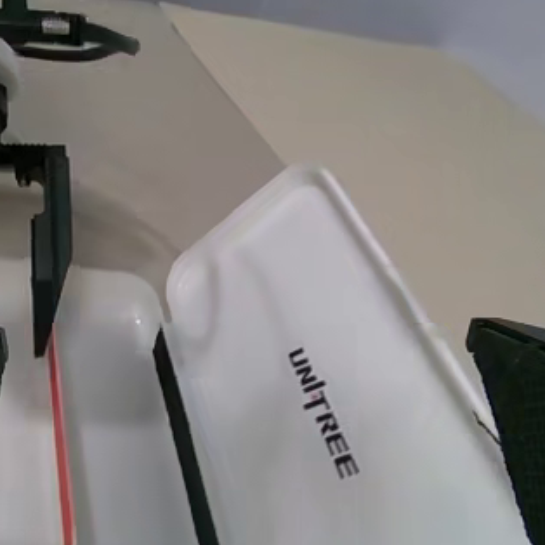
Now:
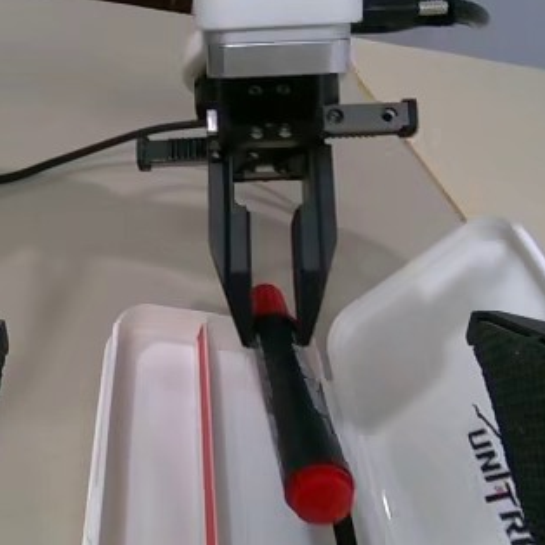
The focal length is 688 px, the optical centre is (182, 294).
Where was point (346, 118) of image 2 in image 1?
moved
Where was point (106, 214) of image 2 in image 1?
out of view
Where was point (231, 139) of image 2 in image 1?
moved
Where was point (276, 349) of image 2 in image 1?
moved
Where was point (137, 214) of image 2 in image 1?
out of view
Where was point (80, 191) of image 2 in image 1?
out of view
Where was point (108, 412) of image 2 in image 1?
out of view
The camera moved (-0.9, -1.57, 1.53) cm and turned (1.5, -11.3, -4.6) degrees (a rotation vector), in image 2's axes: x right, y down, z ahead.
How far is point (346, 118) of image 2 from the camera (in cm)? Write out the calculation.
Same point in image 1: it moved, so can't triangulate
Depth ≈ 24.2 cm
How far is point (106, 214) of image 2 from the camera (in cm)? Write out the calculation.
Same point in image 1: out of view, so can't triangulate
Depth ≈ 35.3 cm
